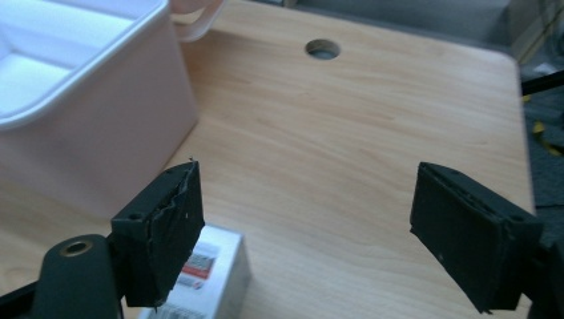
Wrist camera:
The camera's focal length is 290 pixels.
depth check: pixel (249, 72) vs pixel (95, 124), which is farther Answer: pixel (249, 72)
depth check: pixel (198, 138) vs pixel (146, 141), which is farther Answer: pixel (198, 138)
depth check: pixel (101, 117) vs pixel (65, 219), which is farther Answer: pixel (65, 219)
